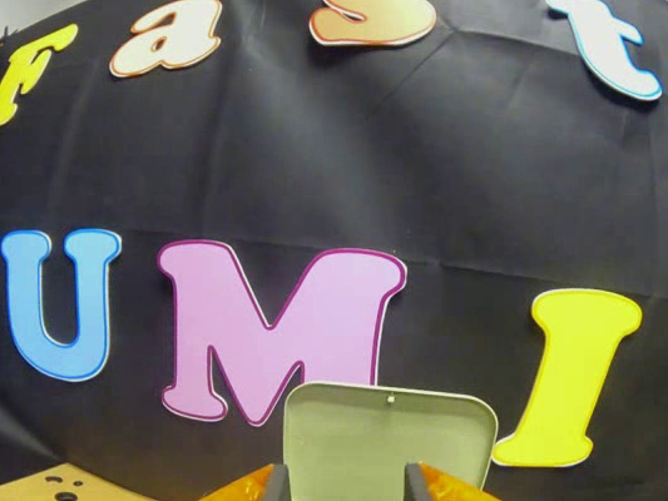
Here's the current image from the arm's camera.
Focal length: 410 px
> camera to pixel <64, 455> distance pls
66.9 cm
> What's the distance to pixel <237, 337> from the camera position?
51.9 cm
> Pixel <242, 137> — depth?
53.9 cm
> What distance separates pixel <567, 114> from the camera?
45.8 cm
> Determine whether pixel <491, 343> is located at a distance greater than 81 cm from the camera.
no
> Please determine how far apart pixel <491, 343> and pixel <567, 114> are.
37.1 cm
